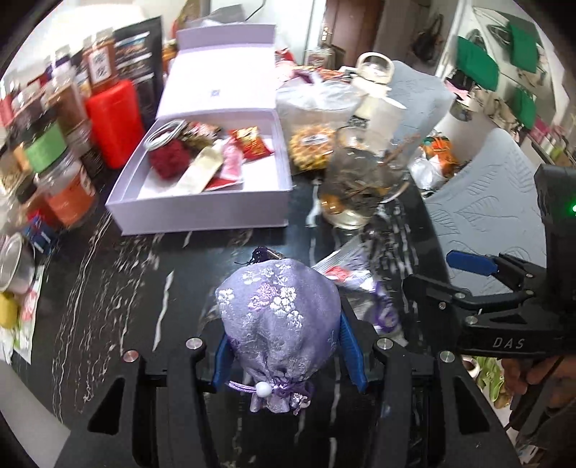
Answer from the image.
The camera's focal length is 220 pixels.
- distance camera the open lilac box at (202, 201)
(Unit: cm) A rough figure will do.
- 22cm.
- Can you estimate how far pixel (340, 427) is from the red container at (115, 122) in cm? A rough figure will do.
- 51cm.
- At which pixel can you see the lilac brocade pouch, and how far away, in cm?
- (279, 317), 8cm
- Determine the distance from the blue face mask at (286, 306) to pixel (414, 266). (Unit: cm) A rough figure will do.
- Not in view.
